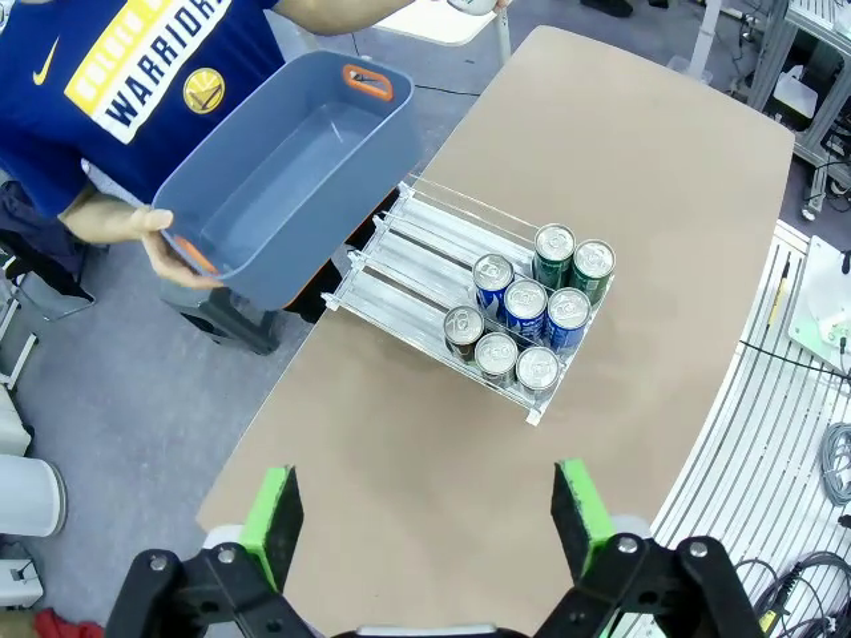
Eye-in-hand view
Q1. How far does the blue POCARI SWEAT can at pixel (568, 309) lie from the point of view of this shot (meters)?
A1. 0.546 m

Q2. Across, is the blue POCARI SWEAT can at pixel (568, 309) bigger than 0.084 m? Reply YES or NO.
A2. NO

